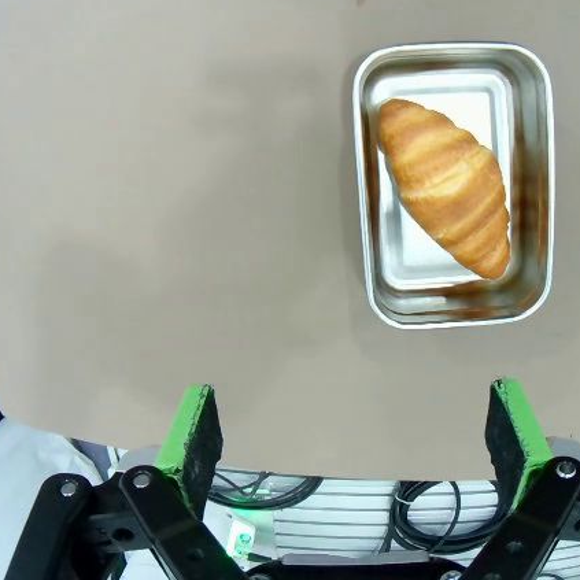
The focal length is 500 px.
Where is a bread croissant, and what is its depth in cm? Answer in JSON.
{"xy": [449, 176], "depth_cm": 30.8}
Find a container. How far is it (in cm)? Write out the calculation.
Position in the image: (491, 87)
Opposite edges: (449, 42), (464, 326)
Apparent size = sqrt((464 - 449)^2 + (326 - 42)^2) = 284 px
Physical size ≈ 19.8 cm
Distance = focal length * physical size / apparent size = 500 * 19.8 / 284 = 34.9 cm
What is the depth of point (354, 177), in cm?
35.9
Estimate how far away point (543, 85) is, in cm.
30.2
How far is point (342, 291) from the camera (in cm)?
38.4
